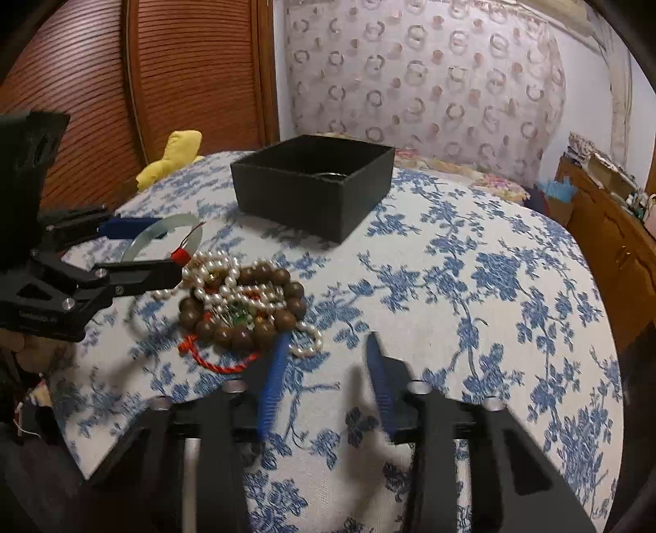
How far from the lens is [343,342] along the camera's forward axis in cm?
14.8

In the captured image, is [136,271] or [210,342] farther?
[210,342]

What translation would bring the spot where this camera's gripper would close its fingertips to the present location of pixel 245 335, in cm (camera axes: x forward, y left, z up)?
(0.8, 4.8, 0.2)

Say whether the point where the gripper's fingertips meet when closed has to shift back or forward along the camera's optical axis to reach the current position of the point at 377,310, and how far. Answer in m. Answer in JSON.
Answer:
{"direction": "forward", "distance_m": 0.036}

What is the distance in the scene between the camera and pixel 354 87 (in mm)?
1633

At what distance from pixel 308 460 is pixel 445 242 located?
0.21 m

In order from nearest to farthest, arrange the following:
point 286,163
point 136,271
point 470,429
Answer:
point 470,429 < point 136,271 < point 286,163

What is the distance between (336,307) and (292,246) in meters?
0.08

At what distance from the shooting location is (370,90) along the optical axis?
1605 millimetres

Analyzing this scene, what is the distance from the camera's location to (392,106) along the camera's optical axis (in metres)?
1.63

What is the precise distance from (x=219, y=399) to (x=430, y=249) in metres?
0.20

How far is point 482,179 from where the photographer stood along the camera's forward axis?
1045mm

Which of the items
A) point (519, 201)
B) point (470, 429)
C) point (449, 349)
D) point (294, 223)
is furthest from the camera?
point (519, 201)

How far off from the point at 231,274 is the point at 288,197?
87mm

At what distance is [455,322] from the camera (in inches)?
6.08

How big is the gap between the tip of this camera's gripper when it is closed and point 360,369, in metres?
0.03

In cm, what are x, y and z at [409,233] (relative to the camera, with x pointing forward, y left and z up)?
(22.7, -7.8, 4.1)

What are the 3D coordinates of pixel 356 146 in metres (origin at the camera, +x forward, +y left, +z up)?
(0.270, -0.036, 0.154)

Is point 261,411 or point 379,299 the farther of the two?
point 379,299

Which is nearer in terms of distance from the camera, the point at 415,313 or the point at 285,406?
the point at 285,406

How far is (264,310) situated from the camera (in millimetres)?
153

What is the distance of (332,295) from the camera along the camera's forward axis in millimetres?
175

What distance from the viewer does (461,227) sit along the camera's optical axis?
0.775 ft

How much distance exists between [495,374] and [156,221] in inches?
10.53

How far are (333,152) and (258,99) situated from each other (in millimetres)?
1181

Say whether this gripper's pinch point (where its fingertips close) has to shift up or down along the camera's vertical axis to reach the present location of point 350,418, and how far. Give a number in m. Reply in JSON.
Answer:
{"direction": "down", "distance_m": 0.036}

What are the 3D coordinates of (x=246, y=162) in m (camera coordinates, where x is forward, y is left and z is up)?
(0.239, 0.085, 0.121)
